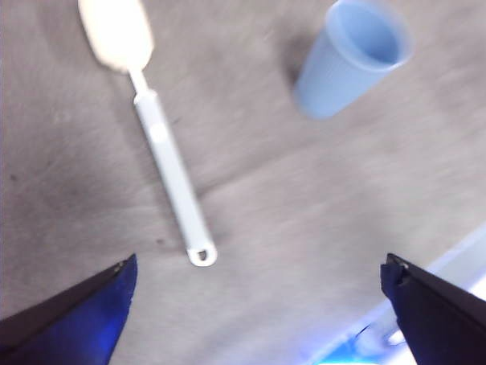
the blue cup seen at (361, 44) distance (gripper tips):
30.9 centimetres
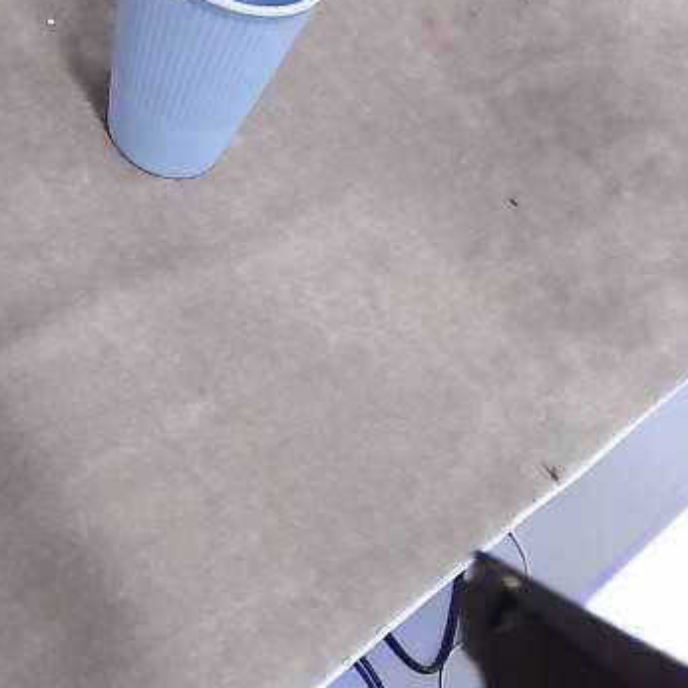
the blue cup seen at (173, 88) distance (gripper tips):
27.3 centimetres
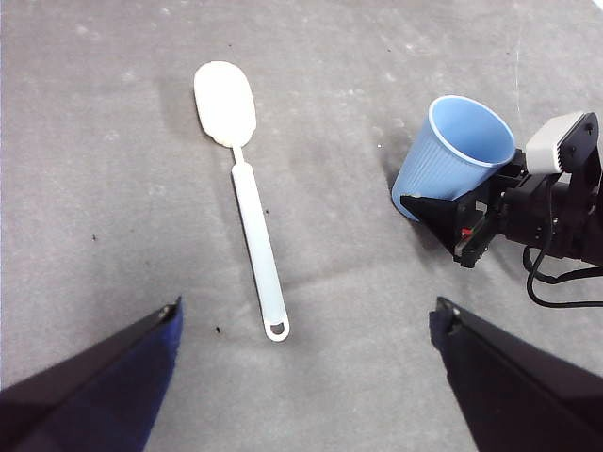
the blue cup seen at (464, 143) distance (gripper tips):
32.3 centimetres
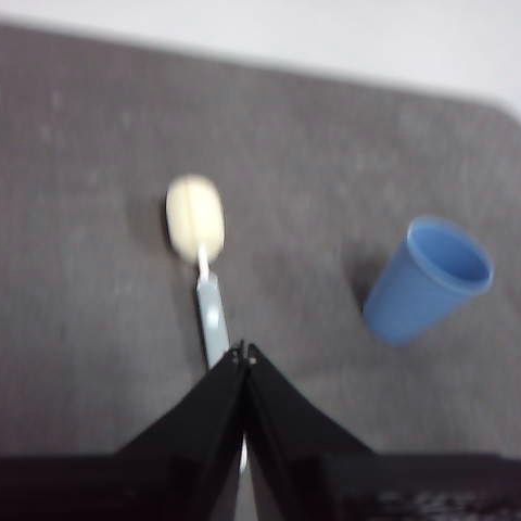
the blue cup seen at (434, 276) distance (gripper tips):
31.4 centimetres
